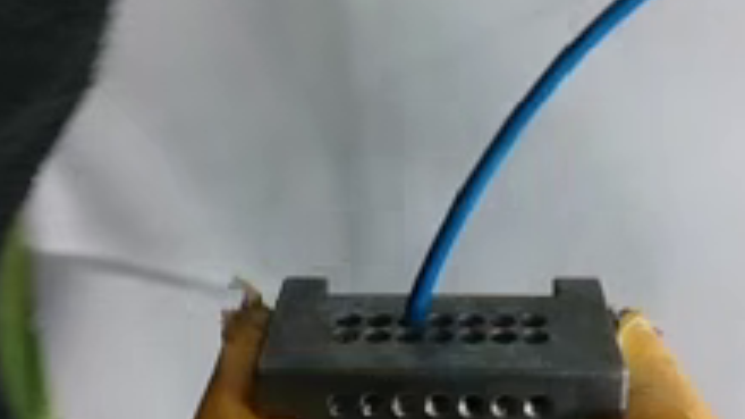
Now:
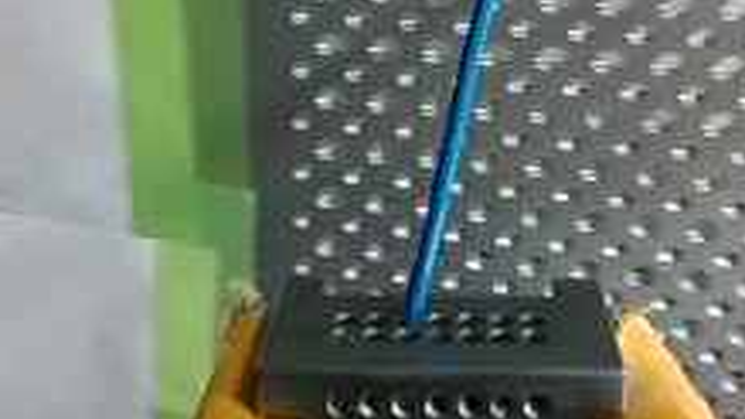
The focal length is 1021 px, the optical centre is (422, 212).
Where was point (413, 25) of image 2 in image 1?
out of view
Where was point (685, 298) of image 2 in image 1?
out of view
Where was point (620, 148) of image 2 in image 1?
out of view
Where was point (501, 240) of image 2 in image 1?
out of view
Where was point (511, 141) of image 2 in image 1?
out of view
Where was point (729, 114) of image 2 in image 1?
out of view
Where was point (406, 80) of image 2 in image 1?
out of view
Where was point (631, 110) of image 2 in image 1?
out of view
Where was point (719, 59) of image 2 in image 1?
out of view
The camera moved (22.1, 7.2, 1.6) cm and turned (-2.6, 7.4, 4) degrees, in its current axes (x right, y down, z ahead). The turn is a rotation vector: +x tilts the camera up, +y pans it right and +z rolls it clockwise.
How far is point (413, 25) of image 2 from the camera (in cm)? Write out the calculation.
Match in image 1: out of view, so can't triangulate
Depth by eye ≈ 36.5 cm
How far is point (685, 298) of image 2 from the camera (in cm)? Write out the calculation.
Match in image 1: out of view, so can't triangulate
Depth by eye ≈ 38.2 cm
